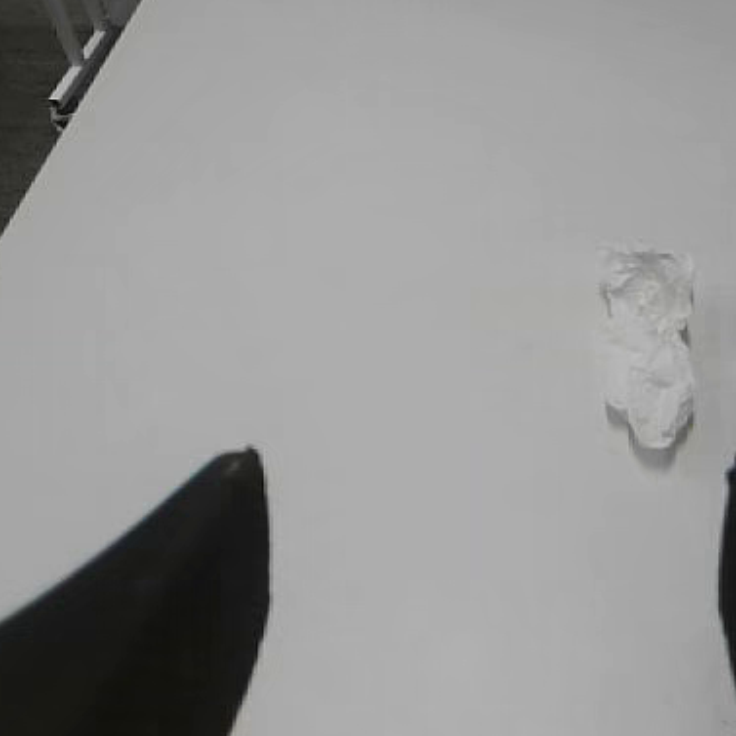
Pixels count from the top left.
**Does the crumpled tissue sit on the left-hand side of the gripper in this picture?
Options: No | Yes**
No

**how much further forward from fingertips to the crumpled tissue
Options: 17 cm | 27 cm**
27 cm

